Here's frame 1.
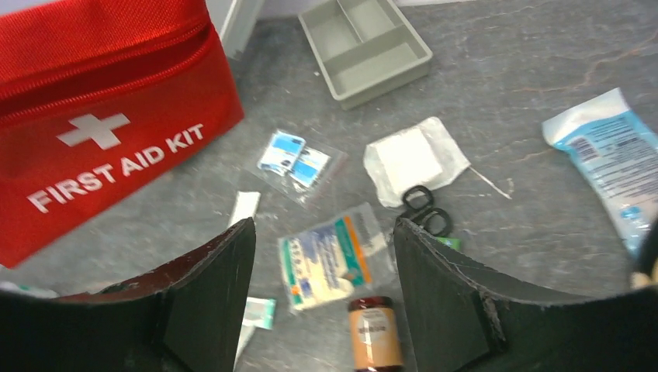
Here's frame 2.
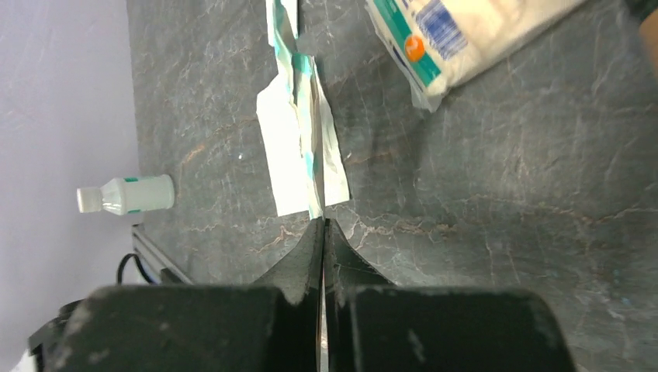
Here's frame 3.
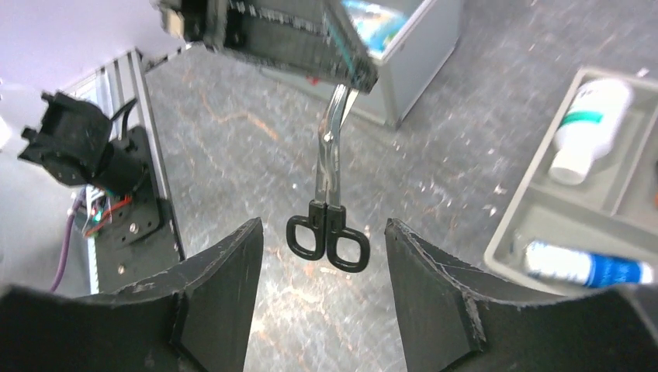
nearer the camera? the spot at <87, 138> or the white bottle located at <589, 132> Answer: The white bottle located at <589, 132>.
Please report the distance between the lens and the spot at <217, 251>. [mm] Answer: 102 mm.
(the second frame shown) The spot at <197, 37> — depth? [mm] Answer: 330 mm.
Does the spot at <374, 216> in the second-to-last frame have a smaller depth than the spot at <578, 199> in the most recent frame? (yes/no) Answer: Yes.
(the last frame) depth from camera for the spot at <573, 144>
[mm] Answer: 305 mm.
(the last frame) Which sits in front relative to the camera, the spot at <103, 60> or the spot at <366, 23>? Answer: The spot at <366, 23>.
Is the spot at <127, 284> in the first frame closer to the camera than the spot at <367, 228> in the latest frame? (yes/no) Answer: Yes.
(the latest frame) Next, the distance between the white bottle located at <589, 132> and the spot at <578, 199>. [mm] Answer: 65 mm.
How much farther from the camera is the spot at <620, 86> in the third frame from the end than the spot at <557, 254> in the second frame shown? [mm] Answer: 262 mm.
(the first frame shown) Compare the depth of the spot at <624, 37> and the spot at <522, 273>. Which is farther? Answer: The spot at <624, 37>.
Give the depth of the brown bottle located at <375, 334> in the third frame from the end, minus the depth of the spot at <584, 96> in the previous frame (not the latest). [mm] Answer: 191 mm.
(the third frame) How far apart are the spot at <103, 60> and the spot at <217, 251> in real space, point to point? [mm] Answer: 720 mm.
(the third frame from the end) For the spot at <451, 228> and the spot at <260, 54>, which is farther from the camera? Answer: The spot at <260, 54>.
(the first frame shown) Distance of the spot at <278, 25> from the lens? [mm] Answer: 642 mm.
